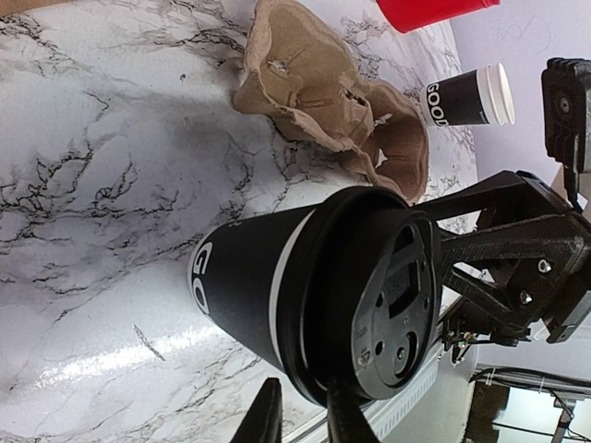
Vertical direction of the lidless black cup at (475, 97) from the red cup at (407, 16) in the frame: down
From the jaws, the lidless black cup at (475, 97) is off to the right as seen in the photo.
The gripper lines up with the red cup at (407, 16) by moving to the right.
